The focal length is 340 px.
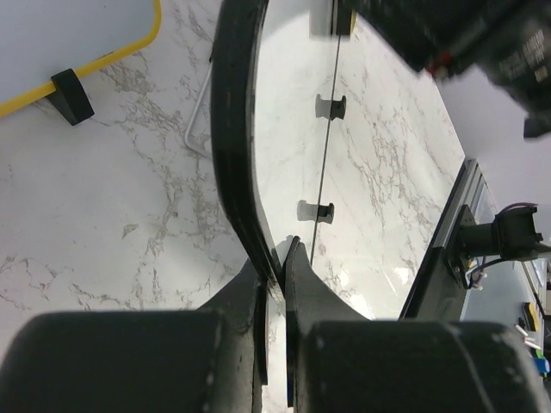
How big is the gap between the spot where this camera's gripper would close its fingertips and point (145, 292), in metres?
0.139

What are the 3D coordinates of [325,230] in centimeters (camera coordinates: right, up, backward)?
(5.3, -2.6, -39.2)

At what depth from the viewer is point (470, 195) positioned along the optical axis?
2.524 feet

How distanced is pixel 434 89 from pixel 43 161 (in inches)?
30.25

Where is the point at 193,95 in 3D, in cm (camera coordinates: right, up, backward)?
(-7.8, 10.1, -30.1)

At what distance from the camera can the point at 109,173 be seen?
0.784 feet

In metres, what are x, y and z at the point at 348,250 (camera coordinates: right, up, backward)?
(0.083, -0.053, -0.414)

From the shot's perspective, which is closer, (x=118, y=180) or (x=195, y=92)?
(x=118, y=180)

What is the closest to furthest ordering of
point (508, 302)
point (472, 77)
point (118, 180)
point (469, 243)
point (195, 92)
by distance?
1. point (118, 180)
2. point (195, 92)
3. point (469, 243)
4. point (472, 77)
5. point (508, 302)

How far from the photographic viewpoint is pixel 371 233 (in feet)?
1.507

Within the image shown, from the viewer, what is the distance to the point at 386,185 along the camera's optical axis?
0.514 m

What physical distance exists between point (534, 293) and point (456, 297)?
2.075 feet

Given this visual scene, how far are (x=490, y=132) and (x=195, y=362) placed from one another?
0.964m

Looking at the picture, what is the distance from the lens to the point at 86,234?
0.222 meters

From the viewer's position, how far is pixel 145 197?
0.254 meters

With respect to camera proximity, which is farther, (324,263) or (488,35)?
(324,263)

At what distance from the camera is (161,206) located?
0.856 feet

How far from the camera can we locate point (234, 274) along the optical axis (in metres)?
0.296

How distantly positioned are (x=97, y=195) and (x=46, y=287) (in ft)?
0.216

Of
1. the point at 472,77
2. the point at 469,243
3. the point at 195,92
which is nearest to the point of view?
the point at 195,92

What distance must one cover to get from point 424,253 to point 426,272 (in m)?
0.031

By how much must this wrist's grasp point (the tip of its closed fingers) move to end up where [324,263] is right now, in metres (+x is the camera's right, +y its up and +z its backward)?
(0.051, -0.044, -0.231)

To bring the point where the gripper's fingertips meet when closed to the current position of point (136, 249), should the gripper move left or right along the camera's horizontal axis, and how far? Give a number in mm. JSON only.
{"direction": "left", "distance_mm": 102}

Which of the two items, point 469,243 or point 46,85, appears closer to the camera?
point 46,85

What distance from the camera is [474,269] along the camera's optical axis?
0.678 m

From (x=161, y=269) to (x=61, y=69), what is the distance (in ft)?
0.480

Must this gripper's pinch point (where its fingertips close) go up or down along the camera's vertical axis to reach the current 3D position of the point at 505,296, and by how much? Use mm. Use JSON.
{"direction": "down", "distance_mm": 199}
